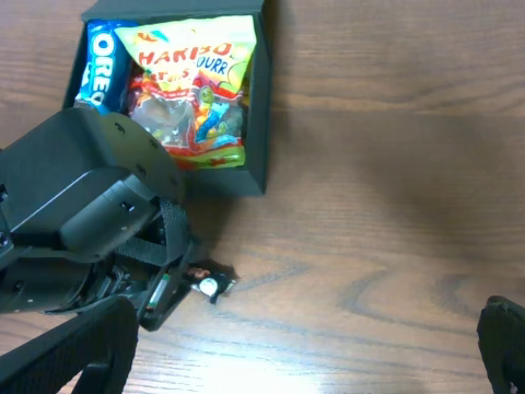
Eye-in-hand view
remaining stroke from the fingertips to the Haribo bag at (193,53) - 308 millimetres.
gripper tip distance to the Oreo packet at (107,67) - 367 millimetres.
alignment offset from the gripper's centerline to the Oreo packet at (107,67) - Left 202 millimetres, then up 41 millimetres.
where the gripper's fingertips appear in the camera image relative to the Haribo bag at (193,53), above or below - Below.
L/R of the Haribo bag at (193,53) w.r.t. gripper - Left.
